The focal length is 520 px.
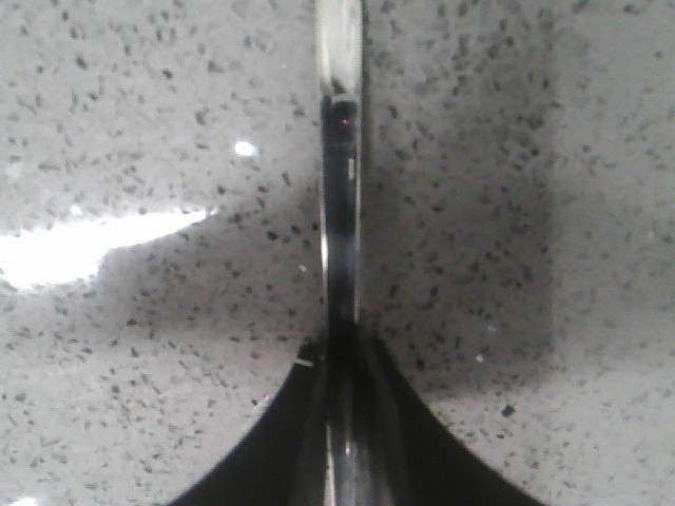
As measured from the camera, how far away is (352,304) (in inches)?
4.62

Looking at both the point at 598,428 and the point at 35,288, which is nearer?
the point at 35,288

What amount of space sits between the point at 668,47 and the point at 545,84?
0.025m

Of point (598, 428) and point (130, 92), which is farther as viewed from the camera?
point (598, 428)

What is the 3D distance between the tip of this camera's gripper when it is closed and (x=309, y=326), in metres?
0.015

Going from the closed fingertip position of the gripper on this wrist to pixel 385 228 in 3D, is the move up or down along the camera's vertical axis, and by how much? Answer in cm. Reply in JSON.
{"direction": "up", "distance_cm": 3.5}

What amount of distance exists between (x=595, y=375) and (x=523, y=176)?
0.180 feet

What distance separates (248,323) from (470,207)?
5.6 centimetres

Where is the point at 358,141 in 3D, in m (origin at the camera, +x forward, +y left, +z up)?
(0.107, -0.005, 0.020)

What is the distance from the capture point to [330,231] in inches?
4.43

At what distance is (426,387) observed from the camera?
127 millimetres

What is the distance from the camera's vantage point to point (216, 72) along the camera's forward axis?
10.2cm

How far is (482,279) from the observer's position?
11.9 centimetres

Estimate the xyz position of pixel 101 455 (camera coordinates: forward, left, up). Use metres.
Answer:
(0.127, 0.056, -0.052)

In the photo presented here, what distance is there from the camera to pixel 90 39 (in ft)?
0.325

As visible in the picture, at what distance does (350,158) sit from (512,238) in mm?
41

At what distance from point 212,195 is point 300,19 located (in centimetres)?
3.9

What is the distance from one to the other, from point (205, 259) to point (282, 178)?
25mm

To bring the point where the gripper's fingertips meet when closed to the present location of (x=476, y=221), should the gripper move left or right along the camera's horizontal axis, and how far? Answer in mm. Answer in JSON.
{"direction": "right", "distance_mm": 28}

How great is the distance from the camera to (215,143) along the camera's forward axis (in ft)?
0.347

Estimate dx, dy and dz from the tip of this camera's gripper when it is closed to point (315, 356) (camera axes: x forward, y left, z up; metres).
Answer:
(-0.010, 0.007, 0.008)

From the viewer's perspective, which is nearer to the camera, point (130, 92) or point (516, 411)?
point (130, 92)

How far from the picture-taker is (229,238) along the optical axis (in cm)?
11.2

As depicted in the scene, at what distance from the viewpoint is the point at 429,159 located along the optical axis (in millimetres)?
110

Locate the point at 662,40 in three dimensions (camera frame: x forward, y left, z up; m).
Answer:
(0.105, -0.066, 0.040)
